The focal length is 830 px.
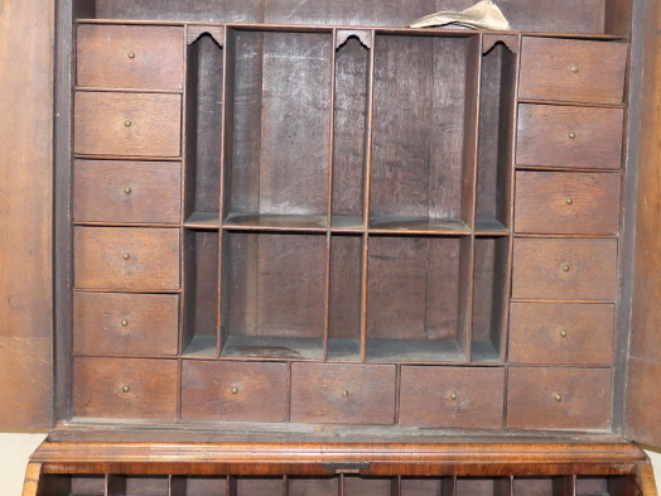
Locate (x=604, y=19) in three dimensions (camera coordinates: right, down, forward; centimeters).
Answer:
(70, -58, 205)

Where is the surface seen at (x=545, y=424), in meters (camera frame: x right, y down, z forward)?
(0.52, 0.42, 1.99)

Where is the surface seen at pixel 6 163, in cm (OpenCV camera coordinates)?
(-72, -19, 186)

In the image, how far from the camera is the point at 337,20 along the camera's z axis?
2.13 metres

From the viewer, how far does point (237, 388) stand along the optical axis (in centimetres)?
198

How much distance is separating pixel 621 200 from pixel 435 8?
0.69 metres

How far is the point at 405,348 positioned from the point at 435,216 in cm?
37

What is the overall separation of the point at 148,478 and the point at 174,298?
23.1 inches

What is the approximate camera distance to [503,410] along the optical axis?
6.51ft

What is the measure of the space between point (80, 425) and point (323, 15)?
117 centimetres

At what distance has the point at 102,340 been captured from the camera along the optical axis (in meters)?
1.97

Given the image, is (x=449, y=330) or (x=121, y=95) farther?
(x=449, y=330)

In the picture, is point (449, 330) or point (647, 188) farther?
point (449, 330)

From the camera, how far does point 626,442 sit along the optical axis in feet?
6.42

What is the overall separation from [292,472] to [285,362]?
25cm

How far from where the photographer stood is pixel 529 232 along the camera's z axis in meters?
1.93

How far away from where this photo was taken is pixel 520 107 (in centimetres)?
189

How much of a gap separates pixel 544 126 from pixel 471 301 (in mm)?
446

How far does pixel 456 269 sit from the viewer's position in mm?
2232

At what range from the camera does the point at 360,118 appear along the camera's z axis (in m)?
2.18
